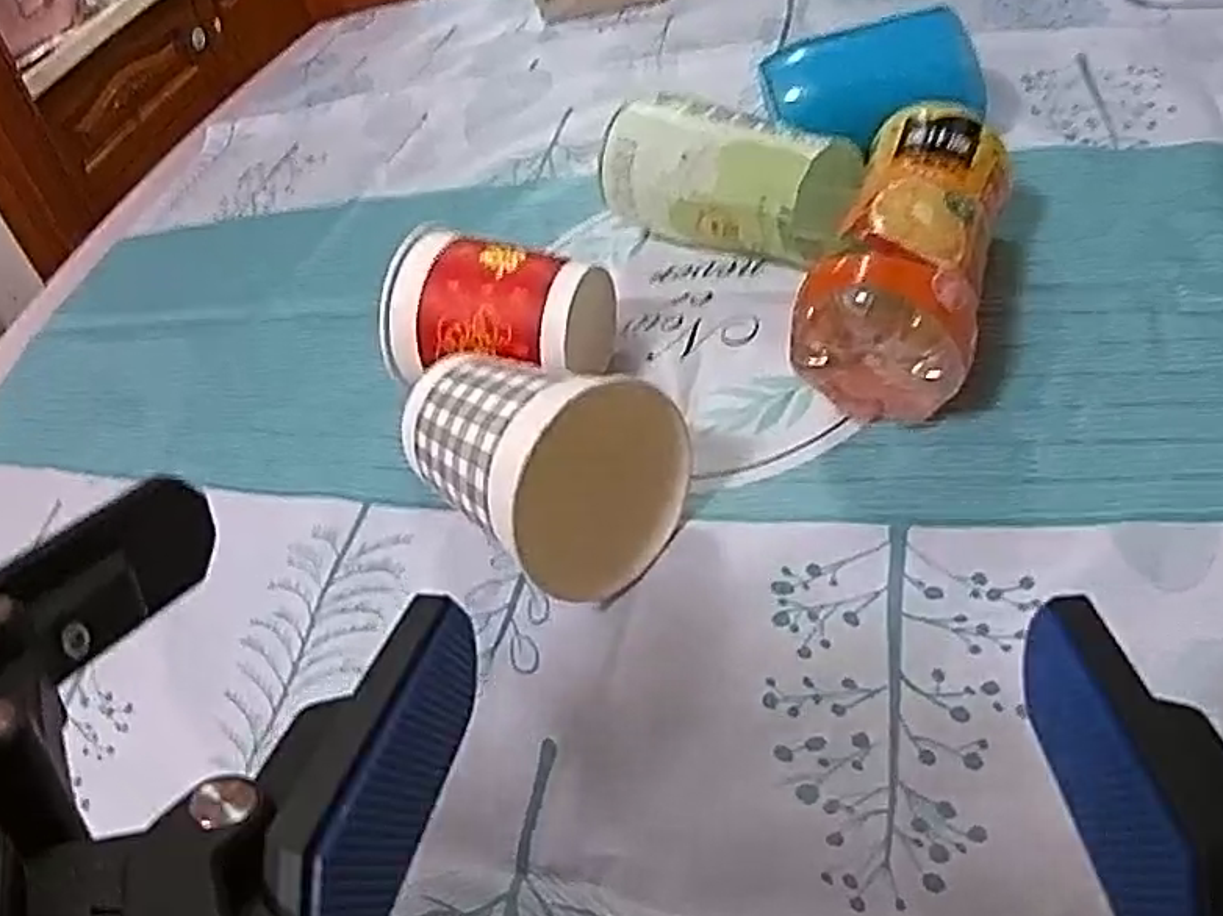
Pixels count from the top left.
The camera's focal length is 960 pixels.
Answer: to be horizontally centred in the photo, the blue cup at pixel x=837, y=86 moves left.
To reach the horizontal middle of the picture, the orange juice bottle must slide left.
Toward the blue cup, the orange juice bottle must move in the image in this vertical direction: up.
